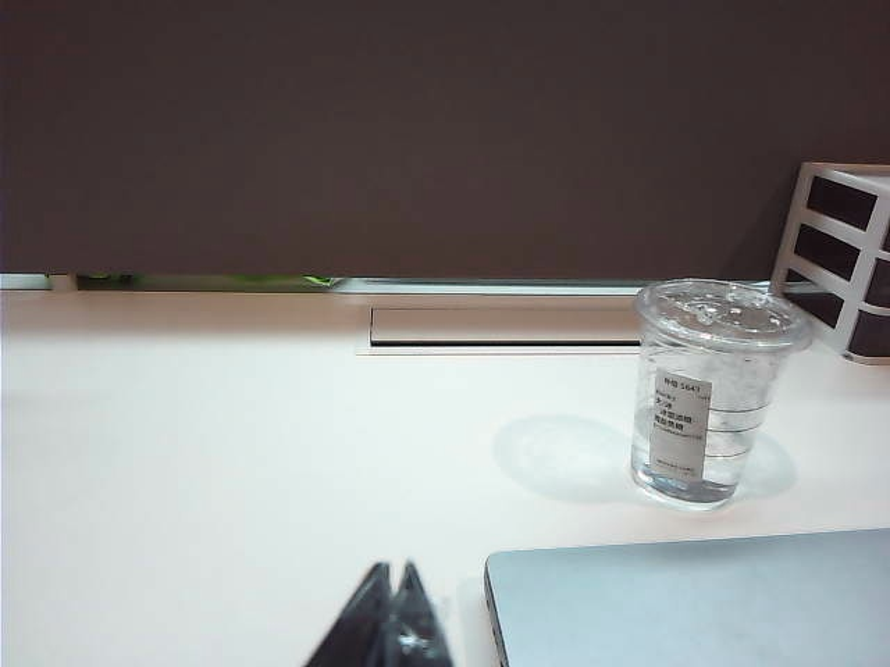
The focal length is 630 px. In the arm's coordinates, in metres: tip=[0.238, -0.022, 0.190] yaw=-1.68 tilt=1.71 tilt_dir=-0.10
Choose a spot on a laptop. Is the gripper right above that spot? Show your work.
Laptop: pixel (783, 598)
Spot straight below the gripper: below the image
Offset right in the image ≈ 0.166 m
Offset up in the image ≈ 0.161 m
Image right, in the arm's axes = (cos(yaw), sin(yaw)) = (cos(-1.68), sin(-1.68)) = (-0.109, -0.994)
Image up, in the arm's axes = (-sin(yaw), cos(yaw)) = (0.994, -0.109)
Move = offset right × image right + offset up × image up = 0.166 × (-0.109, -0.994) + 0.161 × (0.994, -0.109) = (0.142, -0.183) m
New position = tip + move = (0.238, -0.022) + (0.142, -0.183) = (0.380, -0.205) m
Length of the move = √(0.142² + (-0.183)²) = 0.232 m
Lined up (within 0.02 m)? 0.232 ≥ 0.02, so no
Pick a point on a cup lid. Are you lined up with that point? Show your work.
Cup lid: pixel (721, 316)
Spot straight below the gripper: below the image
Offset right in the image ≈ 0.156 m
Offset up in the image ≈ 0.260 m
Image right, in the arm's axes = (cos(yaw), sin(yaw)) = (cos(-1.68), sin(-1.68)) = (-0.109, -0.994)
Image up, in the arm's axes = (-sin(yaw), cos(yaw)) = (0.994, -0.109)
Move = offset right × image right + offset up × image up = 0.156 × (-0.109, -0.994) + 0.260 × (0.994, -0.109) = (0.241, -0.183) m
New position = tip + move = (0.238, -0.022) + (0.241, -0.183) = (0.479, -0.205) m
Length of the move = √(0.241² + (-0.183)²) = 0.303 m
Lined up (within 0.02 m)? 0.303 ≥ 0.02, so no
